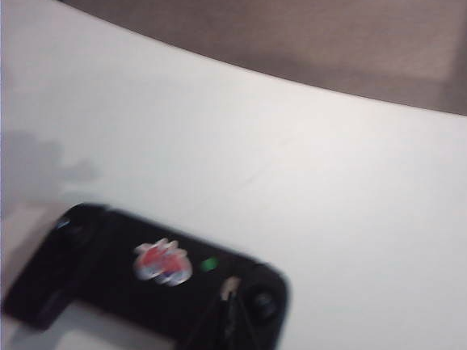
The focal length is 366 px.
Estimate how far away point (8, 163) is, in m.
0.376
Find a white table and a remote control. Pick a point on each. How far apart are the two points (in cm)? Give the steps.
White table: pixel (339, 179), depth ≈ 36.0 cm
Remote control: pixel (145, 277), depth ≈ 30.1 cm
Difference across the image ≈ 18.8 cm
Depth difference = 36.0 - 30.1 = 5.9 cm
Straight-line distance = √(difference across the image² + depth difference²) = √(18.8² + 5.9²) = 19.7 cm
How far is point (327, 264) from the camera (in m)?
0.329
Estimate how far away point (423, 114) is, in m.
0.385
